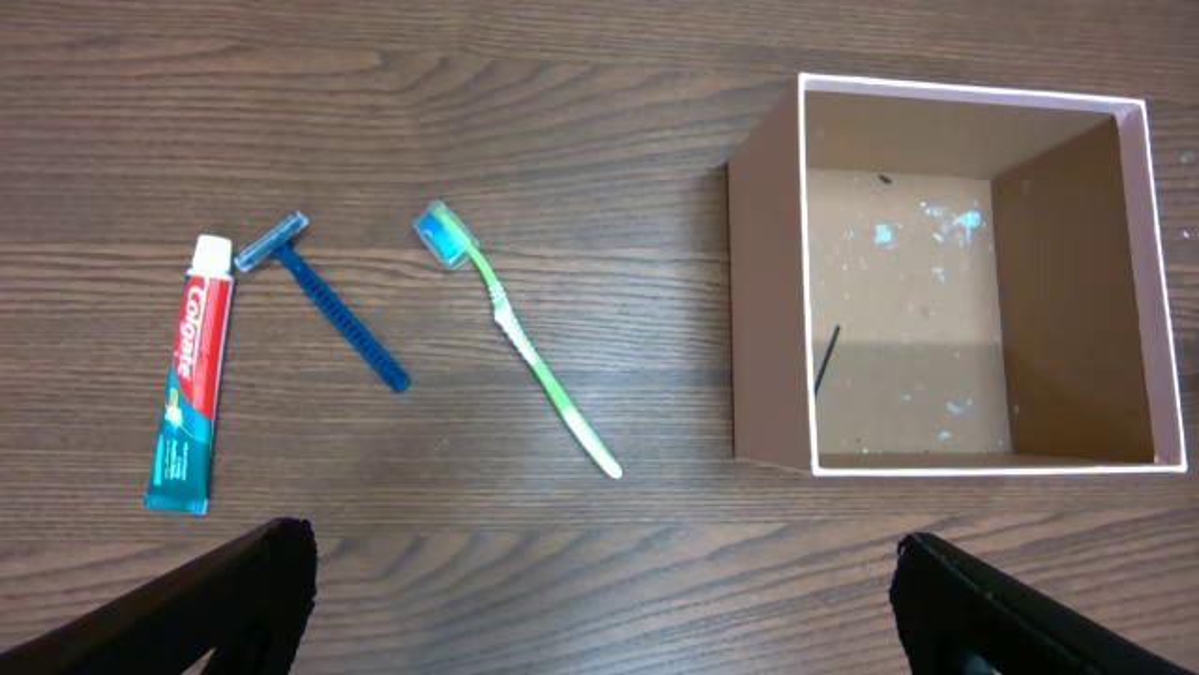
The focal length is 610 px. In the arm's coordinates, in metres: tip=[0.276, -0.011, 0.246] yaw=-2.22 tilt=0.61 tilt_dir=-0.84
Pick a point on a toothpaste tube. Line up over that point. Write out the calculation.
Toothpaste tube: at (177, 494)
Going straight down, the gripper lands at: (539, 460)
Gap right in the picture ≈ -0.187 m
Gap up in the picture ≈ -0.018 m
Picture right, in the arm's axes = (cos(yaw), sin(yaw)) = (cos(-2.22), sin(-2.22)) = (-0.605, -0.797)
Picture up, in the arm's axes = (-sin(yaw), cos(yaw)) = (0.797, -0.605)
Move = gap right · picture right + gap up · picture up = -0.187 · (-0.605, -0.797) + (-0.018) · (0.797, -0.605) = (0.099, 0.160) m
New position = tip + move = (0.276, -0.011) + (0.099, 0.160) = (0.375, 0.149) m
Distance to move = √(0.099² + 0.160²) = 0.188 m
Already lined up (within 0.02 m)? 0.188 ≥ 0.02, so no
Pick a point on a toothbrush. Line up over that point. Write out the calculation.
Toothbrush: at (446, 237)
Going straight down, the gripper lands at: (539, 460)
Gap right in the picture ≈ -0.057 m
Gap up in the picture ≈ 0.124 m
Picture right, in the arm's axes = (cos(yaw), sin(yaw)) = (cos(-2.22), sin(-2.22)) = (-0.605, -0.797)
Picture up, in the arm's axes = (-sin(yaw), cos(yaw)) = (0.797, -0.605)
Move = gap right · picture right + gap up · picture up = -0.057 · (-0.605, -0.797) + 0.124 · (0.797, -0.605) = (0.133, -0.030) m
New position = tip + move = (0.276, -0.011) + (0.133, -0.030) = (0.409, -0.041) m
Distance to move = √(0.133² + (-0.030)²) = 0.136 m
Already lined up (within 0.02 m)? 0.136 ≥ 0.02, so no
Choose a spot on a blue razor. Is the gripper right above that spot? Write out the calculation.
Blue razor: at (272, 244)
Going straight down, the gripper lands at: (539, 460)
Gap right in the picture ≈ -0.148 m
Gap up in the picture ≈ 0.115 m
Picture right, in the arm's axes = (cos(yaw), sin(yaw)) = (cos(-2.22), sin(-2.22)) = (-0.605, -0.797)
Picture up, in the arm's axes = (-sin(yaw), cos(yaw)) = (0.797, -0.605)
Move = gap right · picture right + gap up · picture up = -0.148 · (-0.605, -0.797) + 0.115 · (0.797, -0.605) = (0.181, 0.048) m
New position = tip + move = (0.276, -0.011) + (0.181, 0.048) = (0.457, 0.037) m
Distance to move = √(0.181² + 0.048²) = 0.187 m
Lined up (within 0.02 m)? 0.187 ≥ 0.02, so no
